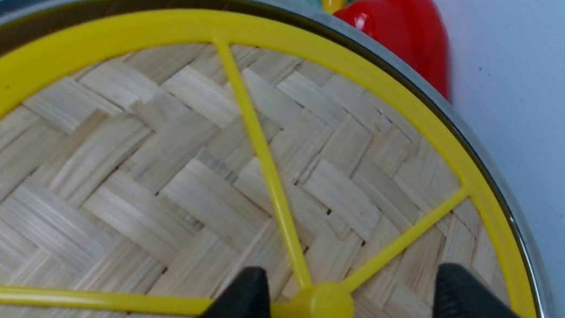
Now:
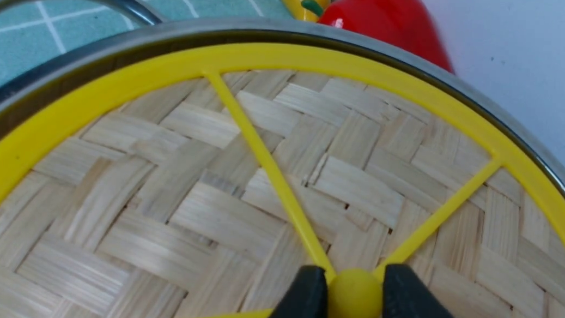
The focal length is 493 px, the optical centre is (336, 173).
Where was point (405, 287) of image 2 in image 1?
on the gripper
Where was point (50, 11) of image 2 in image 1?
out of view
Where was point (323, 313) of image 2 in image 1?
on the gripper
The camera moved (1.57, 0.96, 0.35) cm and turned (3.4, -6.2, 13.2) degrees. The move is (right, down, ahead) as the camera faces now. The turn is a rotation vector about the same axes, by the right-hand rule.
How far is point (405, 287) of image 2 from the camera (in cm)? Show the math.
Match in image 1: it moves with the camera, so can't triangulate
Estimated depth: about 10.1 cm
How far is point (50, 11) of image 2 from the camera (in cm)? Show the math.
Match in image 1: out of view, so can't triangulate
Estimated depth: about 29.8 cm
